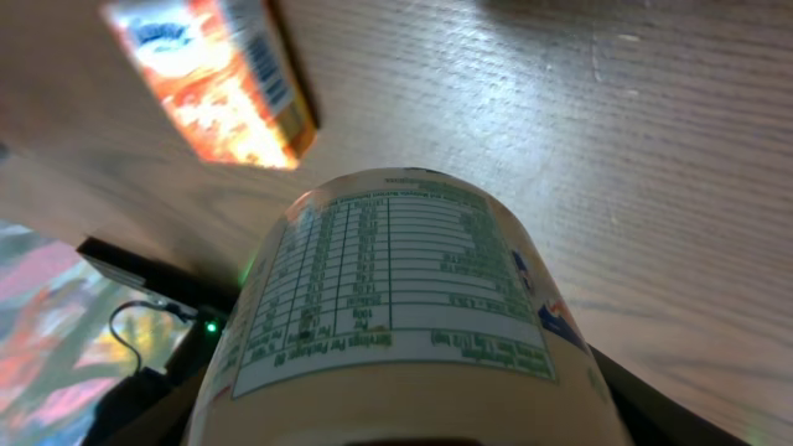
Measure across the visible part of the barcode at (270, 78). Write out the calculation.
True span ≈ 2.7 cm
Endpoints: (254, 37), (282, 106)
Span in the image = √((282 - 254)² + (106 - 37)²) = 74 px
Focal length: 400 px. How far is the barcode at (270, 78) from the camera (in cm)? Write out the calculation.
Distance from the camera = focal length · true span / span in the image = 400 · 2.7 / 74 = 14.6 cm
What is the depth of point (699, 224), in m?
0.149
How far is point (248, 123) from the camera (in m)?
0.157
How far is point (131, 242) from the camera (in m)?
0.417
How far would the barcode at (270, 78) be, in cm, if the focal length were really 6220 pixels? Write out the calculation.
Distance from the camera = focal length · true span / span in the image = 6220 · 2.7 / 74 = 226.9 cm
